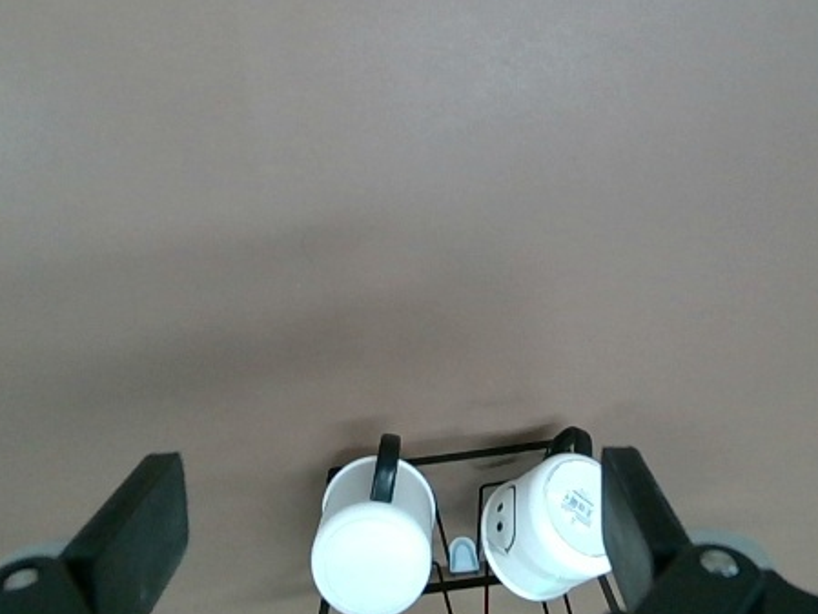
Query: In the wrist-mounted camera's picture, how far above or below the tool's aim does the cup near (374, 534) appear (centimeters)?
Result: 21.9 down
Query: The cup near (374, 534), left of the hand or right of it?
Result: left
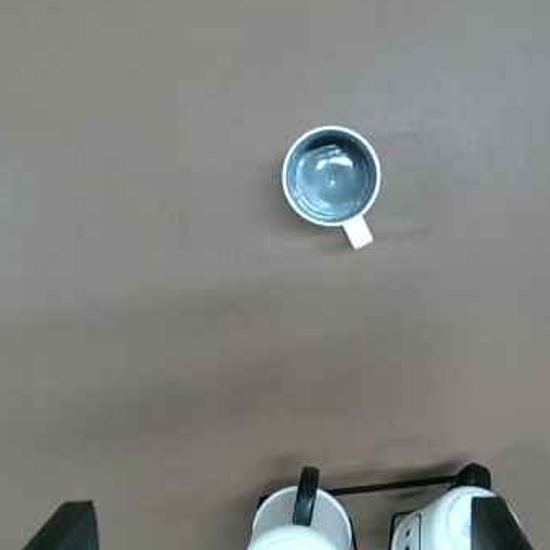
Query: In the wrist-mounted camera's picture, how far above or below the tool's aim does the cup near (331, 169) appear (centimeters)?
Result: 11.1 up
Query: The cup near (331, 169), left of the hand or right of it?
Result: right
